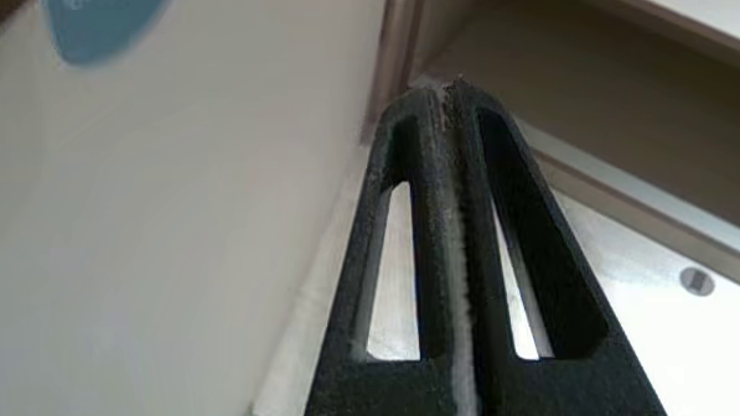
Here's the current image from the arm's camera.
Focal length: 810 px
Of the spot at pixel (599, 131) and the spot at pixel (65, 331), the camera is farther from the spot at pixel (599, 131).
The range from the camera to the spot at pixel (193, 306) is 0.71 metres.
The camera is separated from the spot at pixel (694, 237) by 1.27 metres.
Measured from the camera, the spot at pixel (578, 73) is 1.51 metres away.
Looking through the camera, the spot at pixel (262, 357) is about 1.06 metres away.
Relative to the camera, the spot at pixel (733, 208) sits at a depth of 1.29 metres.
